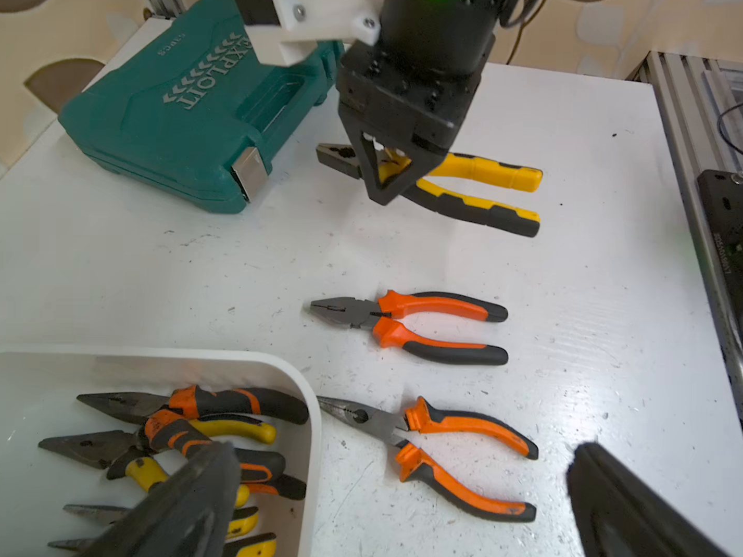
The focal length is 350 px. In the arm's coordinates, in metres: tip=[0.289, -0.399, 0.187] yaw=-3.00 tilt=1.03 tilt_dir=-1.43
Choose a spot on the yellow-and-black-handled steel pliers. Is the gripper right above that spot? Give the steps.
Yellow-and-black-handled steel pliers: pixel (487, 173)
Going straight down, the gripper lands at: (405, 478)
Offset right in the image: about 0.058 m
Offset up in the image: about 0.169 m
Image right, in the arm's axes = (cos(yaw), sin(yaw)) = (cos(-3.00), sin(-3.00)) = (-0.990, -0.141)
Image up, in the arm's axes = (-sin(yaw), cos(yaw)) = (0.141, -0.990)
Move = offset right * image right + offset up * image up = 0.058 * (-0.990, -0.141) + 0.169 * (0.141, -0.990) = (-0.034, -0.175) m
Target = tip + move = (0.289, -0.399) + (-0.034, -0.175) = (0.255, -0.574) m
Distance to move = sqrt((-0.034)^2 + (-0.175)^2) = 0.178 m
Lined up (within 0.02 m)? 0.178 >= 0.02, so no
